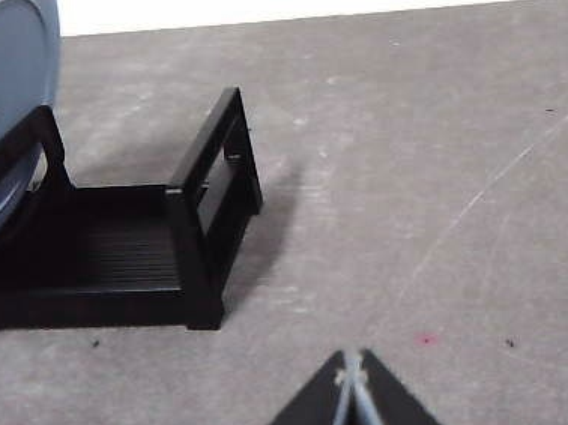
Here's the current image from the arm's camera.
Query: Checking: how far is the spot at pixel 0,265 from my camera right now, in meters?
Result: 0.371 meters
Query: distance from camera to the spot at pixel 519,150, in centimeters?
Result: 44.1 centimeters
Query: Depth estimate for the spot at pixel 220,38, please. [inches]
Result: 29.4 inches
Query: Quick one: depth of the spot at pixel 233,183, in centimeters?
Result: 38.7 centimeters
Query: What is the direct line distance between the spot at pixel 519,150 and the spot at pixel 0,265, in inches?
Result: 12.6 inches
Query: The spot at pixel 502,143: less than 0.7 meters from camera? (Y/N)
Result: Y
